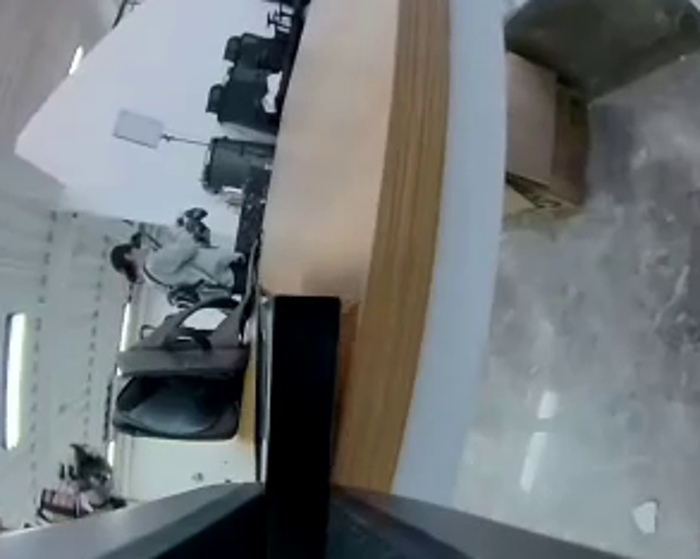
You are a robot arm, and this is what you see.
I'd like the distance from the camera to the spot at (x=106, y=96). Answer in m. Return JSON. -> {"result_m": 3.24}
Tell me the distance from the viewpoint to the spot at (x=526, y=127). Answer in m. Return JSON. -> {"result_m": 0.90}
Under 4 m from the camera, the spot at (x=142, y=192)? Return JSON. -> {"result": true}
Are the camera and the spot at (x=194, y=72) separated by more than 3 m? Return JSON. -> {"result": true}
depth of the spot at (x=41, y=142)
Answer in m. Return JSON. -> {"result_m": 2.95}
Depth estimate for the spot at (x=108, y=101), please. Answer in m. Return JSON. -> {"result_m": 3.23}
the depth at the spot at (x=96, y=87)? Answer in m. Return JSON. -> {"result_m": 3.23}
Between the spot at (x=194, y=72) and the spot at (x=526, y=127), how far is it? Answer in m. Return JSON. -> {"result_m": 3.94}
